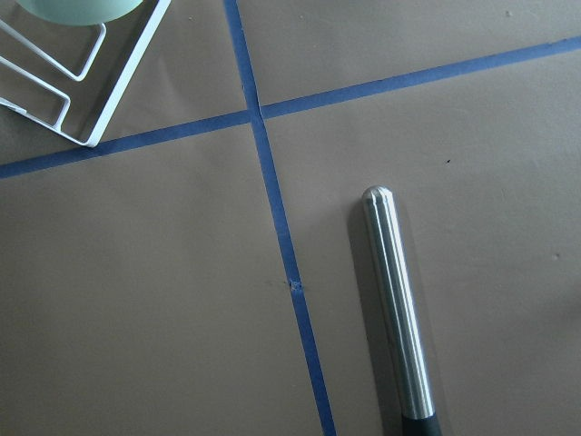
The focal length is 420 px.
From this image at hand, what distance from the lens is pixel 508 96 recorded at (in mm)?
322

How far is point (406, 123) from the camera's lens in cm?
32.0

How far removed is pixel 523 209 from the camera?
327 millimetres

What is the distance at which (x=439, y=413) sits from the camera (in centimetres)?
33.1

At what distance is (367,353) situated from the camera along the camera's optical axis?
0.33 m

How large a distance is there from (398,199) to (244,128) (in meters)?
0.13

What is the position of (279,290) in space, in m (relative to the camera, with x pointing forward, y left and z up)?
(0.322, 0.009, -0.053)

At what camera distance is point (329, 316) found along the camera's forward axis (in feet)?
1.06

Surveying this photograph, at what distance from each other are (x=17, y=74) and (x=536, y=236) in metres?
0.41

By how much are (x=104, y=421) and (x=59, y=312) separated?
8.9 cm

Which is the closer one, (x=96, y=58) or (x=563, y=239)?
(x=96, y=58)

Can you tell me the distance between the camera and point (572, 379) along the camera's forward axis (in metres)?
0.33

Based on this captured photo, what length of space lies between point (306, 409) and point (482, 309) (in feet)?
0.52

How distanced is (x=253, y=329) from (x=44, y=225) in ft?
0.57

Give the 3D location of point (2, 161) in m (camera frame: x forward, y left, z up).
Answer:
(0.310, 0.213, 0.044)

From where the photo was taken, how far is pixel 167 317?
1.048 feet

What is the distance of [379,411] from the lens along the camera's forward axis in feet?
1.08

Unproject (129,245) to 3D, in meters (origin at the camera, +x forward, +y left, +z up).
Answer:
(0.316, 0.121, -0.019)

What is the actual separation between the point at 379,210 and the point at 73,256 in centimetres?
22.9

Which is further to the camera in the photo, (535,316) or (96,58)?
(535,316)
